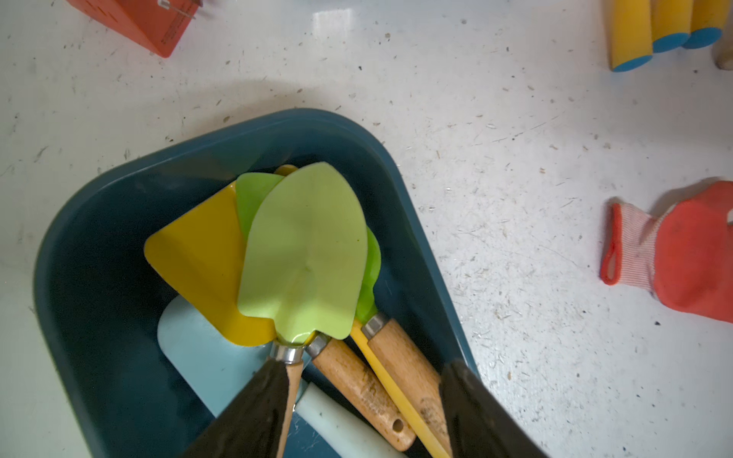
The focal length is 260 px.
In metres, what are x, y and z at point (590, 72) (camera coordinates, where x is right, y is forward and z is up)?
(0.211, 0.240, 0.137)

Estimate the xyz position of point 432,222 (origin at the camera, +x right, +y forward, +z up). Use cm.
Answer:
(5.4, 20.5, 0.4)

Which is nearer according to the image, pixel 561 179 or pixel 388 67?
pixel 388 67

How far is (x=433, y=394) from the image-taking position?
0.14 metres

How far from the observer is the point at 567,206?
8.99 inches

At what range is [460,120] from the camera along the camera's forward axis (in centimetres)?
21.3

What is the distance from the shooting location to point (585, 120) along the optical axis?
0.24 m

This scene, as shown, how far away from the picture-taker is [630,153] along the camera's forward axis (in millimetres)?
244

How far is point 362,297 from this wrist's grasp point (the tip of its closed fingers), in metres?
0.06

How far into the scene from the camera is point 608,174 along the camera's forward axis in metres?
0.24

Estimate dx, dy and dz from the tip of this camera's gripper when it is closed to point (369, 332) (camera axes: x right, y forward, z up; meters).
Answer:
(0.002, 0.057, -0.008)

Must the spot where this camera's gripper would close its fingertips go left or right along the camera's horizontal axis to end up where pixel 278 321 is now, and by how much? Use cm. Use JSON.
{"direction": "left", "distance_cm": 5.2}

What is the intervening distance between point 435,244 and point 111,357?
20.6cm

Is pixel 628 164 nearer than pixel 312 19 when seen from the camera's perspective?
No

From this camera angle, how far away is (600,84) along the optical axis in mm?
241

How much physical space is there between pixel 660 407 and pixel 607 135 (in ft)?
0.80

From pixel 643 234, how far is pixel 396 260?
0.787ft

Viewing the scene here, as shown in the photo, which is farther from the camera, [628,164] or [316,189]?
[628,164]

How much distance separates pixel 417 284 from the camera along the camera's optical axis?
162 millimetres

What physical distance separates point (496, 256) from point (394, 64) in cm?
16.9

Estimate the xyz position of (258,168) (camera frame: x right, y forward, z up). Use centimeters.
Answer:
(-6.8, 16.2, 3.5)

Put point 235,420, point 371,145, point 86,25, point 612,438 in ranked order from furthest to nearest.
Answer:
point 612,438 > point 86,25 > point 371,145 > point 235,420

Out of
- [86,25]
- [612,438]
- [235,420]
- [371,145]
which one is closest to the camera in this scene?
[235,420]

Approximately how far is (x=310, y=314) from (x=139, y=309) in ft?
0.34

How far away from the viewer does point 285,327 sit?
152 mm

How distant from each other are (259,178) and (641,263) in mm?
330

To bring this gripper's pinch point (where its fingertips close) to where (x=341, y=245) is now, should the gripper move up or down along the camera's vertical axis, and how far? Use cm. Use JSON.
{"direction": "up", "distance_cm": 4.0}
